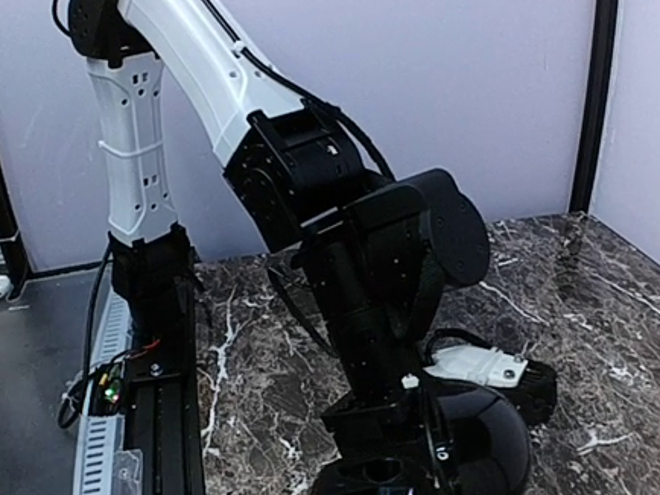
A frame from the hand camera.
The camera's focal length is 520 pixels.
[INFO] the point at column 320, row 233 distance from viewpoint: 0.324 m
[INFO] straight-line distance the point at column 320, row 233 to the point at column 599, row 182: 0.792 m
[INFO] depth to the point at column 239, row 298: 0.686 m
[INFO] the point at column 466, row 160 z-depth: 0.880 m
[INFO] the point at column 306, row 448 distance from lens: 0.458 m
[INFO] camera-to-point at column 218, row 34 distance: 0.341 m
